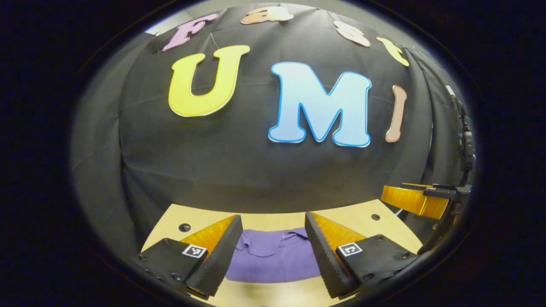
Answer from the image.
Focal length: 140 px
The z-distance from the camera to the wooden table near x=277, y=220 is 53 centimeters.
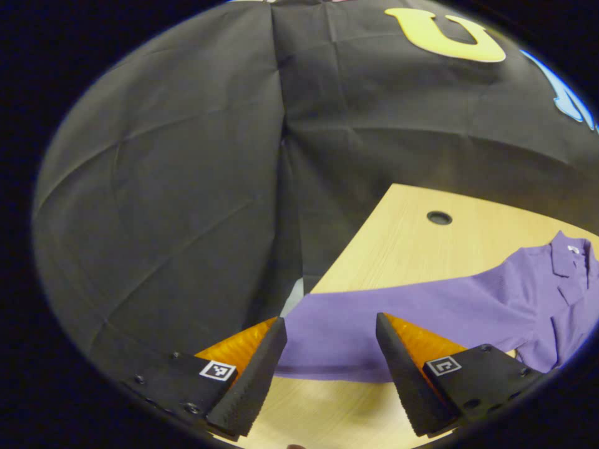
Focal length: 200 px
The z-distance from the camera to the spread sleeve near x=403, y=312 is 19 centimeters.
